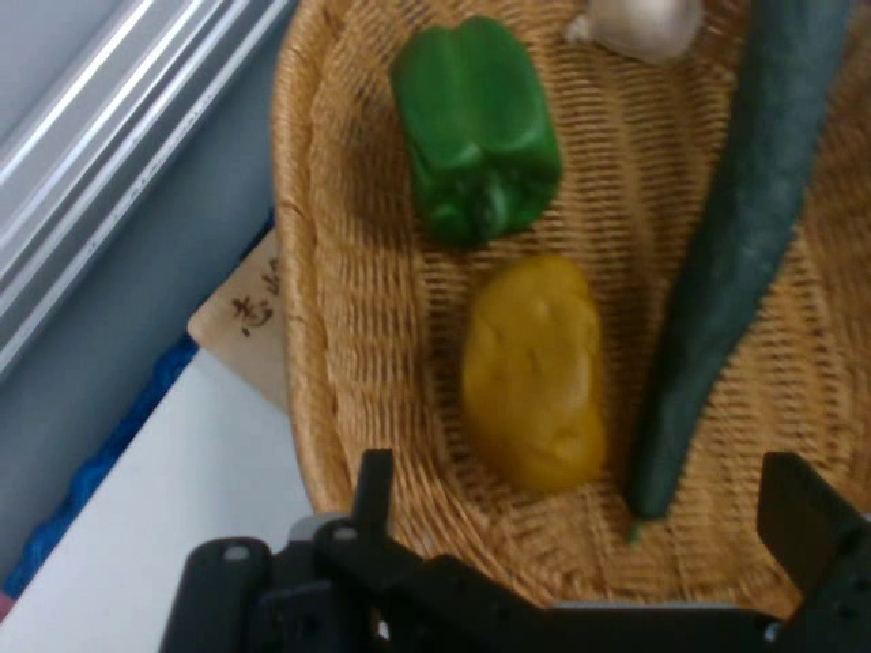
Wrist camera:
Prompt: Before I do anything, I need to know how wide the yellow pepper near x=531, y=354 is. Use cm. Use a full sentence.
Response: The estimated width of the yellow pepper near x=531, y=354 is 5.0 cm.

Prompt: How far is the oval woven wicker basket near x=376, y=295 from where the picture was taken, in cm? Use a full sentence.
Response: The oval woven wicker basket near x=376, y=295 lies at roughly 36.3 cm from the camera.

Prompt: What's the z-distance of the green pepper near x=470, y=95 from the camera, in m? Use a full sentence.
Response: The green pepper near x=470, y=95 is at a depth of 0.331 m.

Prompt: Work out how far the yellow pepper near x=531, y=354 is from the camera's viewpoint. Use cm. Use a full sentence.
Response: In this image, the depth of the yellow pepper near x=531, y=354 is roughly 30.5 cm.

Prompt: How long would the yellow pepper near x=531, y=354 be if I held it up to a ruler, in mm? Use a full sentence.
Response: Physically, the yellow pepper near x=531, y=354 is about 90 mm in length.

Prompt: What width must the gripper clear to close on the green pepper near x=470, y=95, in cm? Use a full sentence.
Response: The breadth of the green pepper near x=470, y=95 is about 5.7 cm.

